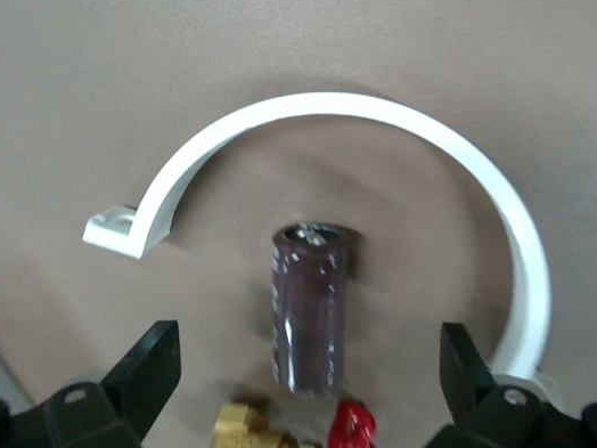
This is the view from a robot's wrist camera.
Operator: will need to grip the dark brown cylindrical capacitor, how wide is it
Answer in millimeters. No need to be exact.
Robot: about 26 millimetres
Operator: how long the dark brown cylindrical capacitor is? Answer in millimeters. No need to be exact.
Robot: about 66 millimetres
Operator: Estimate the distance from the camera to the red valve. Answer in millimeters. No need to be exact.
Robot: about 177 millimetres
